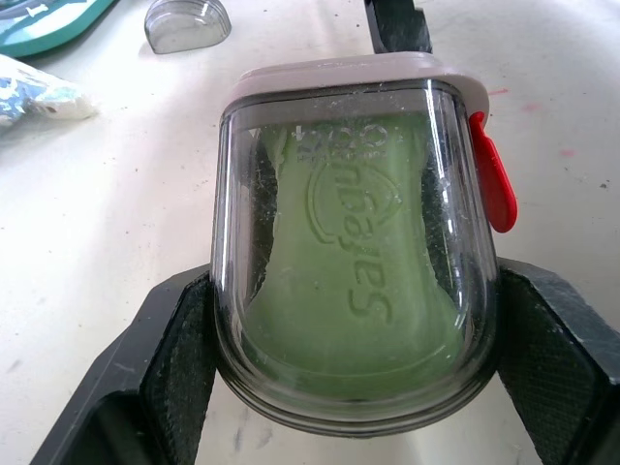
which one closer to camera, pixel 517,335 or pixel 573,155?

Pixel 517,335 is nearer.

which one closer to camera, pixel 79,338 or pixel 139,197?

Pixel 79,338 is nearer.

which one closer to camera, pixel 256,444 or pixel 335,328?

Pixel 335,328 is nearer.

depth of pixel 453,349
I need it in inches. No need to be exact.

Maybe 3 inches.

How long would a straight line from pixel 335,328 to pixel 79,338 be in inches? No need to be exact.

About 5 inches, straight-line.

Next, the distance between pixel 256,444 and pixel 573,155. I need it in inches. No need to be exact.

It comes to 7 inches.

What distance separates pixel 139,197 from pixel 517,335 in inches? No need to be exact.

7 inches

